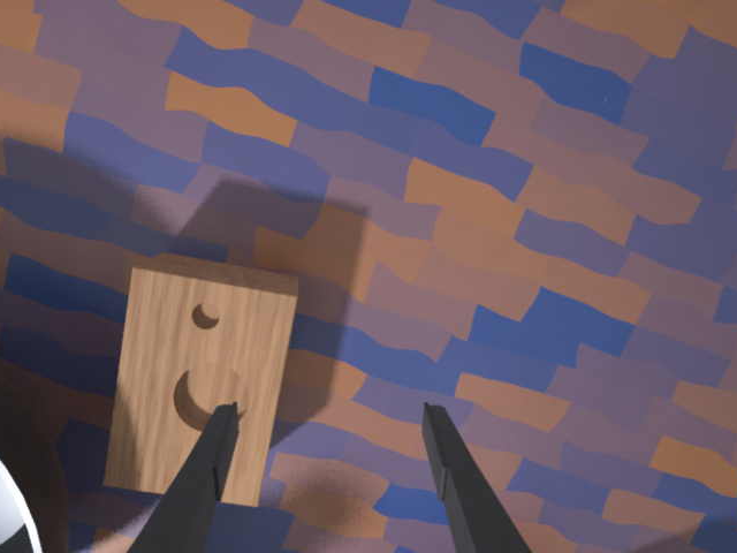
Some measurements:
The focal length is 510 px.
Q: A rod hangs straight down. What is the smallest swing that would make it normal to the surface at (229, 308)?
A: approximately 0 deg
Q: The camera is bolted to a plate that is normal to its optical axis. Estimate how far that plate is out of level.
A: approximately 12 deg
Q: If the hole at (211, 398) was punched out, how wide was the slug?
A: approximately 1.2 in
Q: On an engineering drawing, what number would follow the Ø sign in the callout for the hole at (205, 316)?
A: approximately 0.5 in
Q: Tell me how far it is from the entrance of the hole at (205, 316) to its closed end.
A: approximately 0.2 in
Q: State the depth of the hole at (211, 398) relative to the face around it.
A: approximately 0.3 in
